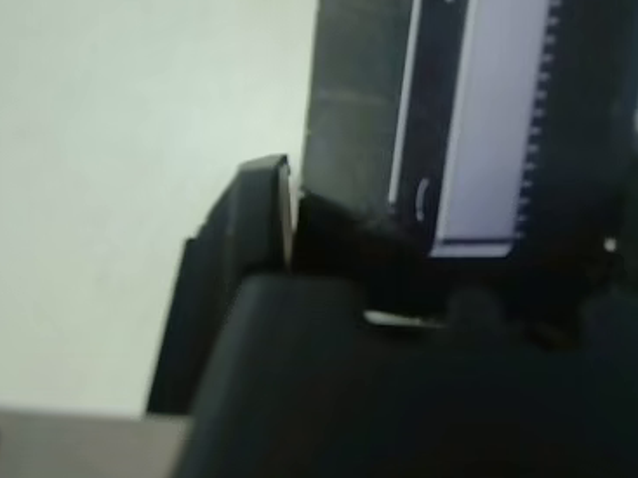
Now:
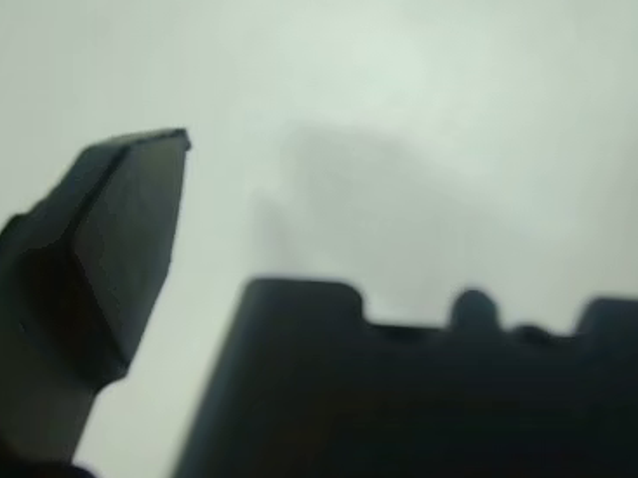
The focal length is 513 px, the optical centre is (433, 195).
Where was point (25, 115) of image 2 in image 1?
out of view
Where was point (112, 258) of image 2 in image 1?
on the gripper
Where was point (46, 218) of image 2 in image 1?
on the gripper
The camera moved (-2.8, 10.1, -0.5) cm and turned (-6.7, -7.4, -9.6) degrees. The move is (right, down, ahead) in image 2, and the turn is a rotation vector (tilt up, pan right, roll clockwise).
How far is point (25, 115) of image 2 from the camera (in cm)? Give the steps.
Same point in image 1: out of view, so can't triangulate
Depth by eye ≈ 16.7 cm
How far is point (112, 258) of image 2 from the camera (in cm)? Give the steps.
Same point in image 1: it moves with the camera, so can't triangulate
Depth by eye ≈ 8.0 cm
